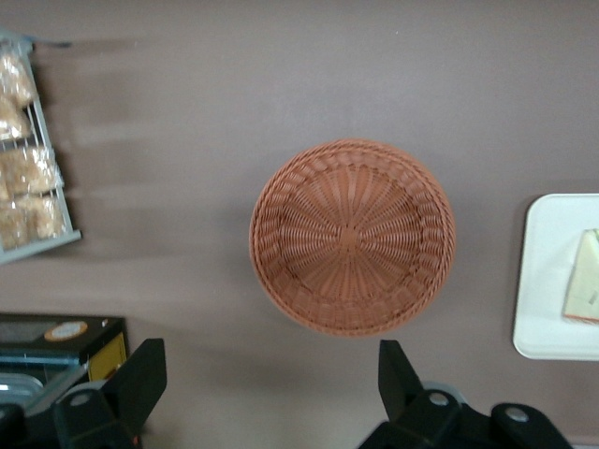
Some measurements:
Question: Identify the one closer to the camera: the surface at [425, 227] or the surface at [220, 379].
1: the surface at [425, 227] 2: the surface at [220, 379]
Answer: 1: the surface at [425, 227]

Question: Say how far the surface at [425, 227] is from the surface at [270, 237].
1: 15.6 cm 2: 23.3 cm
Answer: 2: 23.3 cm

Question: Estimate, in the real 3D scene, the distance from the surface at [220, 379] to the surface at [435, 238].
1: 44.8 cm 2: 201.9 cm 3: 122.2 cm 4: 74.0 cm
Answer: 1: 44.8 cm

